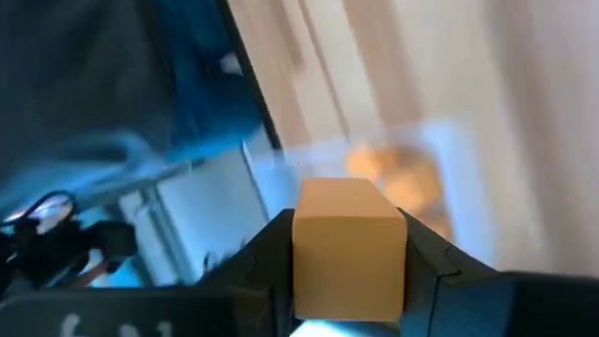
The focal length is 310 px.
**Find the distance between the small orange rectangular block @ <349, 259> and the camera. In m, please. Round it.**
0.08

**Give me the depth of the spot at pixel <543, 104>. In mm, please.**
174

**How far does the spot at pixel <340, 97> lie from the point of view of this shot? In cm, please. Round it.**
28

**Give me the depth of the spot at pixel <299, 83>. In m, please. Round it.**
0.31

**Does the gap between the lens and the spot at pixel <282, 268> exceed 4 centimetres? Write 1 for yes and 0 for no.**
1

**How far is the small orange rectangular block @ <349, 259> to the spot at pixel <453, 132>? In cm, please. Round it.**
17

